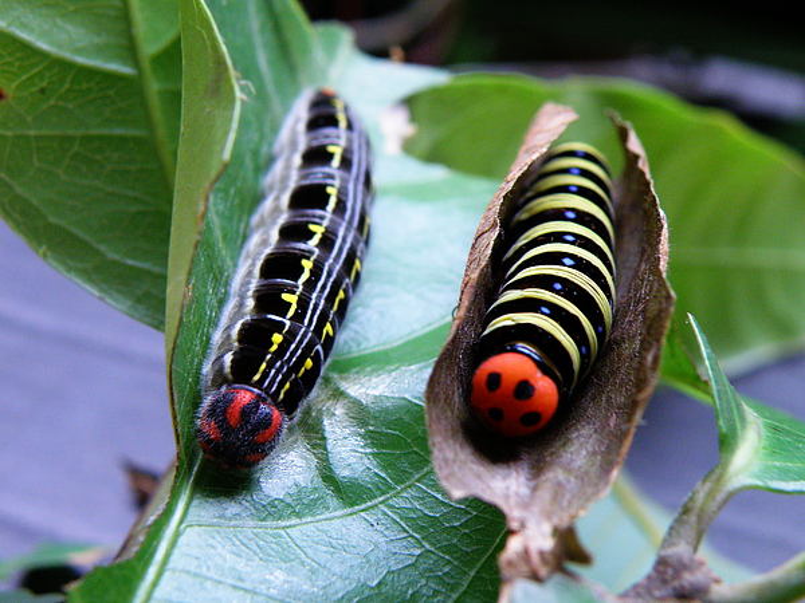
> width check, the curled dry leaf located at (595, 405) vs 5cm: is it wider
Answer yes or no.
No
